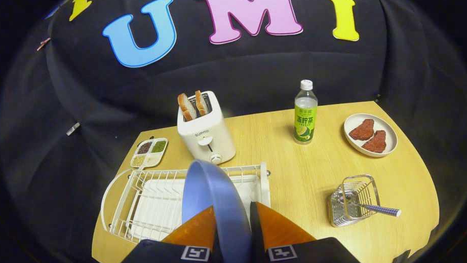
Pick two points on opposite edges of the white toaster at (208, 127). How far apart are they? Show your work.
Physical span ≈ 11.5 cm
Edges: (181, 138), (224, 122)
Span in the image = √((224 − 181)² + (138 − 122)²) = 46 px
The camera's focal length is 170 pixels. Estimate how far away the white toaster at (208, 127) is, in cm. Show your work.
Distance from the camera = focal length × physical span / span in the image = 170 × 11.5 / 46 = 42.5 cm
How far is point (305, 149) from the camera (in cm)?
47.1
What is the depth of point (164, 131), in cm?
68.8
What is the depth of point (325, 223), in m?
0.29
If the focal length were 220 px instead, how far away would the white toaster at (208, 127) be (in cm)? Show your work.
Distance from the camera = focal length × physical span / span in the image = 220 × 11.5 / 46 = 55.0 cm
